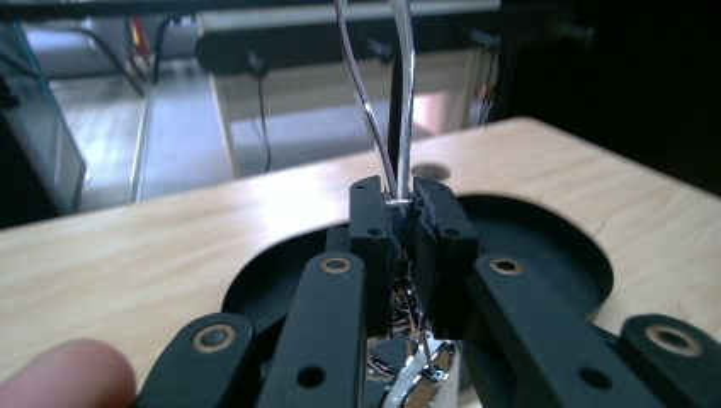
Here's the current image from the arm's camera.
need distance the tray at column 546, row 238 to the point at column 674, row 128 91.3 cm
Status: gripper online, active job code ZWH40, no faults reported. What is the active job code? ZWH40
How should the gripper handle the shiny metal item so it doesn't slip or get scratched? Grip it firmly but gently
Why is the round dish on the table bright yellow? The round dish isn't yellow; it is black.
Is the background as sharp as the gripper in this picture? No, the background looks softer and blurrier than the gripper.
